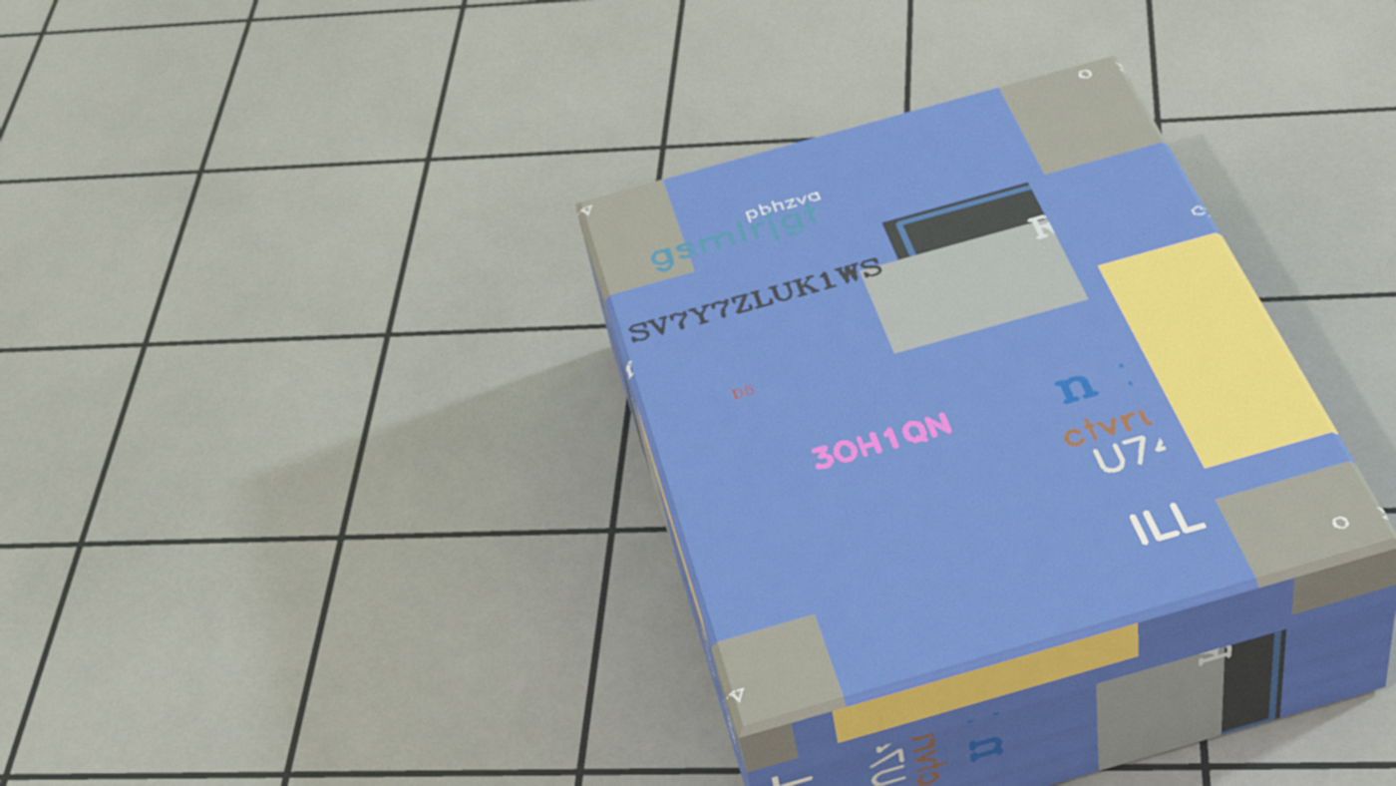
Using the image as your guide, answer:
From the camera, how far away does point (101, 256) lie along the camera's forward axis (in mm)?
348

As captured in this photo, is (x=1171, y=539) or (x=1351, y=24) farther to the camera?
(x=1351, y=24)

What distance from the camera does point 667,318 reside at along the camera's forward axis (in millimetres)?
283

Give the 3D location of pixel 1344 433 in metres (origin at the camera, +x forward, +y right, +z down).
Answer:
(0.292, 0.082, 0.005)

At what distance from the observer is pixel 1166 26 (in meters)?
0.348

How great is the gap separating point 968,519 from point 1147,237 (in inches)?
1.88

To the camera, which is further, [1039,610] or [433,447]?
[433,447]

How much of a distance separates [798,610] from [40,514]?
0.119 meters

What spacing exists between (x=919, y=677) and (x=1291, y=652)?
44mm

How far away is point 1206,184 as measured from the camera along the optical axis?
325 millimetres

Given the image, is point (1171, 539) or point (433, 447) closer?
point (1171, 539)

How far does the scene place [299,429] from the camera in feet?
1.046

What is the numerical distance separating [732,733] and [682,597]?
0.033m

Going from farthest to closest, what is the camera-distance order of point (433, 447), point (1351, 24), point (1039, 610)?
1. point (1351, 24)
2. point (433, 447)
3. point (1039, 610)

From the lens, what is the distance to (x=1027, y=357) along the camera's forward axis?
0.271 metres

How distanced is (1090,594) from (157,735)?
0.387ft

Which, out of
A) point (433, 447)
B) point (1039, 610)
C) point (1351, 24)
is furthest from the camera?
point (1351, 24)

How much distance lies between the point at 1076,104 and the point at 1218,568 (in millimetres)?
76

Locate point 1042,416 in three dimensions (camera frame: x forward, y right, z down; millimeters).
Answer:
(264, 39, 3)

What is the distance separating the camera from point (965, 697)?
247mm

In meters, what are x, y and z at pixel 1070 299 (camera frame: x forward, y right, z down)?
(0.276, 0.044, -0.011)

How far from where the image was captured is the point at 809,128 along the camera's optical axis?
0.345 meters

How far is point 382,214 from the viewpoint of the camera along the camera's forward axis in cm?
34.5
